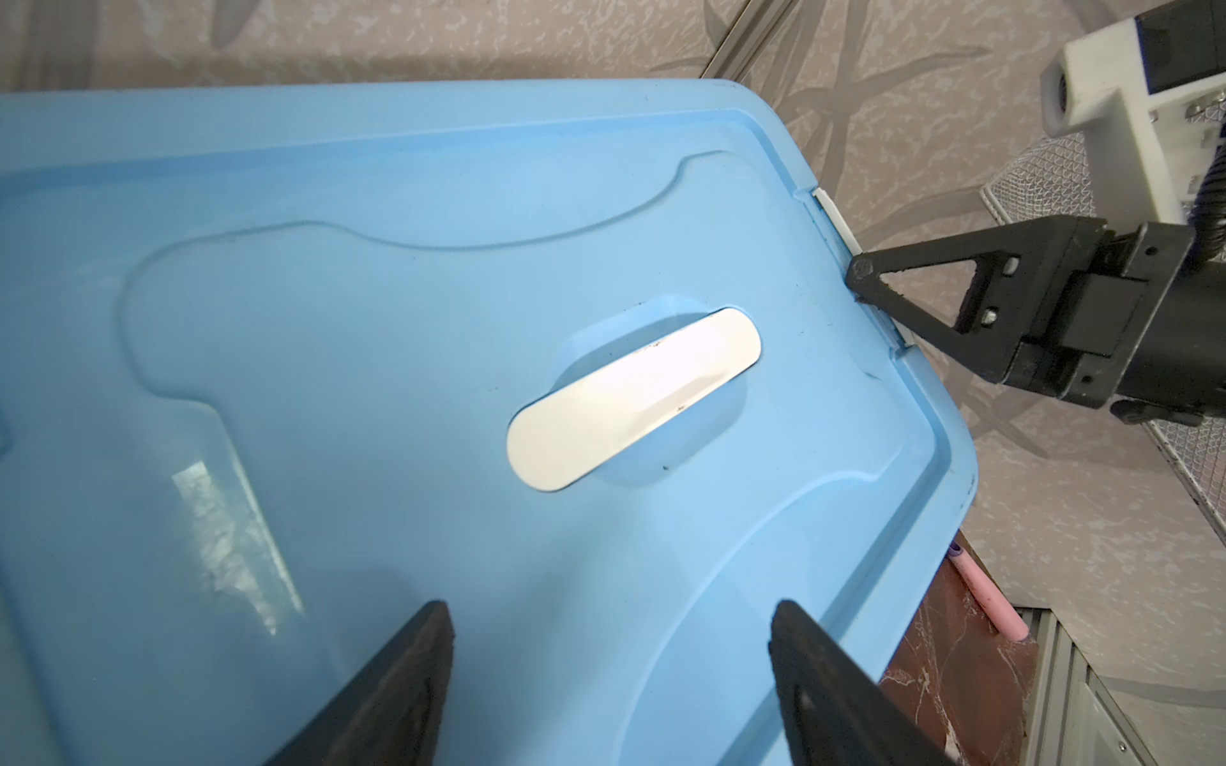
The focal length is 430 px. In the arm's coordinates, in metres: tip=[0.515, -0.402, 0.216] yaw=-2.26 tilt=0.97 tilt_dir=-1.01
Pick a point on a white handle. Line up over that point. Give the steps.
White handle: at (572, 429)
Where the gripper would land: (574, 624)
Gap right in the image ≈ -0.003 m
Gap up in the image ≈ 0.048 m
Image right, in the arm's axes = (cos(yaw), sin(yaw)) = (cos(-2.26), sin(-2.26)) = (-0.636, -0.772)
Image up, in the arm's axes = (-sin(yaw), cos(yaw)) = (0.772, -0.636)
Move = gap right · image right + gap up · image up = -0.003 · (-0.636, -0.772) + 0.048 · (0.772, -0.636) = (0.039, -0.028) m
New position = tip + move = (0.515, -0.402) + (0.039, -0.028) = (0.554, -0.430) m
Distance to move = √(0.039² + (-0.028)²) = 0.048 m
Lined up before the move (within 0.02 m)? 0.048 ≥ 0.02, so no
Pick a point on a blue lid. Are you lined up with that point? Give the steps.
Blue lid: at (304, 277)
Where the gripper would land: (574, 624)
Gap right in the image ≈ -0.077 m
Gap up in the image ≈ 0.075 m
Image right, in the arm's axes = (cos(yaw), sin(yaw)) = (cos(-2.26), sin(-2.26)) = (-0.636, -0.772)
Image up, in the arm's axes = (-sin(yaw), cos(yaw)) = (0.772, -0.636)
Move = gap right · image right + gap up · image up = -0.077 · (-0.636, -0.772) + 0.075 · (0.772, -0.636) = (0.107, 0.012) m
New position = tip + move = (0.515, -0.402) + (0.107, 0.012) = (0.622, -0.390) m
Distance to move = √(0.107² + 0.012²) = 0.108 m
Lined up (within 0.02 m)? 0.108 ≥ 0.02, so no
